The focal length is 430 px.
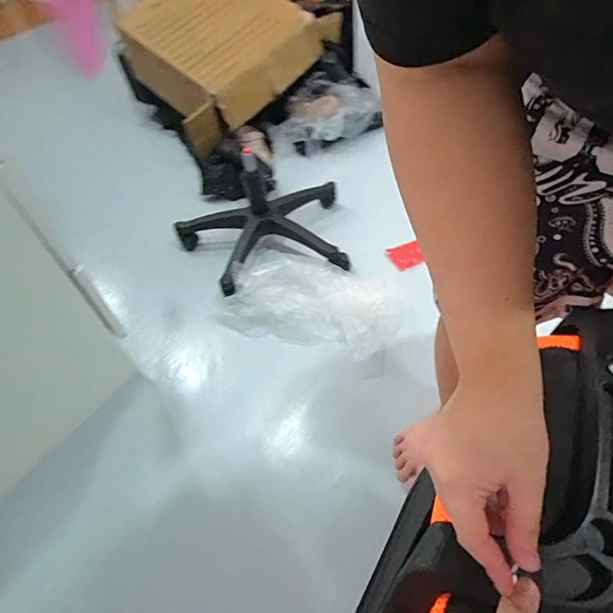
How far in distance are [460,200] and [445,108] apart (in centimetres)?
5.6

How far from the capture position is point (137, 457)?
0.892 meters

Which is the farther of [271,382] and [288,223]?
[288,223]

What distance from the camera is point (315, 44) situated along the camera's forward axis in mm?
1563

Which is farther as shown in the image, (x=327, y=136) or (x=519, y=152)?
(x=327, y=136)

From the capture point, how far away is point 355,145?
1448mm

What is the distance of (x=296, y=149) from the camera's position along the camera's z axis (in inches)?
57.60

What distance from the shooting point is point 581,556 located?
28.3 cm

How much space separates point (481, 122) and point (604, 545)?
286 mm

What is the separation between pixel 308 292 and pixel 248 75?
921 mm

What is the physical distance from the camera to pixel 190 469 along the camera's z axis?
885 mm

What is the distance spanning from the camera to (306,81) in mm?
1546

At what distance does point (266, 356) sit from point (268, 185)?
575 millimetres

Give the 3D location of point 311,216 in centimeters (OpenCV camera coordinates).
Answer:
(1.4, -27.1, 127.8)

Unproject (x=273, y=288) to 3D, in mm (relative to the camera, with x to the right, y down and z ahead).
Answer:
(-81, -45, 1038)

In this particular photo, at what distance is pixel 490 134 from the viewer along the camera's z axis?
259 mm

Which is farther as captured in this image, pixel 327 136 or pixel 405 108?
pixel 327 136

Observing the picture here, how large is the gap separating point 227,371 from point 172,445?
0.200 m

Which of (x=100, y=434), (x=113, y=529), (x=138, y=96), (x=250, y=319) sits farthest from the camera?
(x=138, y=96)

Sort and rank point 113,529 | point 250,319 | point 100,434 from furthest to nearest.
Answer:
point 250,319 → point 100,434 → point 113,529

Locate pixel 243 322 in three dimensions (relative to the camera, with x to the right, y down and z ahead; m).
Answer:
(-0.153, 0.040, 1.041)

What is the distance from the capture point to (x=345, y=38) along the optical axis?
157.6 cm

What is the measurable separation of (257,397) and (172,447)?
20.5 centimetres
